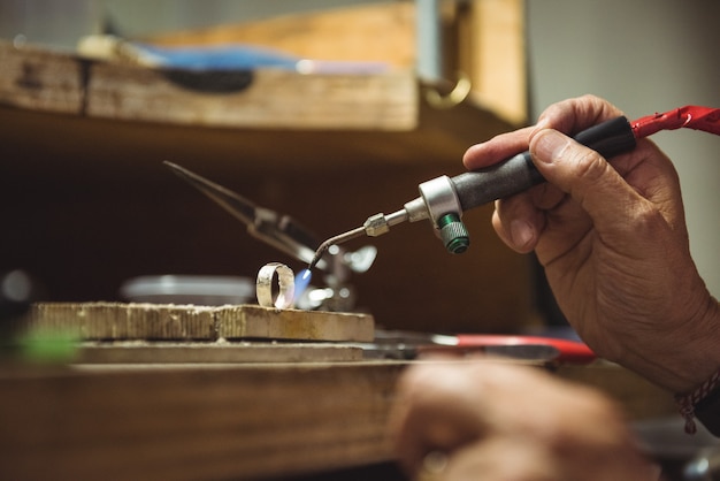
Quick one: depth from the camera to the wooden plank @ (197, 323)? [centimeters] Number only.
49.1
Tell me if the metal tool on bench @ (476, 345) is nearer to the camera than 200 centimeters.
Yes.
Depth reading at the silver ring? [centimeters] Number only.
53.9
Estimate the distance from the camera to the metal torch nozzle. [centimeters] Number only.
57.8
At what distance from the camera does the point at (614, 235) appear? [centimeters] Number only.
62.0
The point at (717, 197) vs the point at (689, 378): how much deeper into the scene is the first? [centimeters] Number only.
12.1
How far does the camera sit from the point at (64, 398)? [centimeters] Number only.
36.4
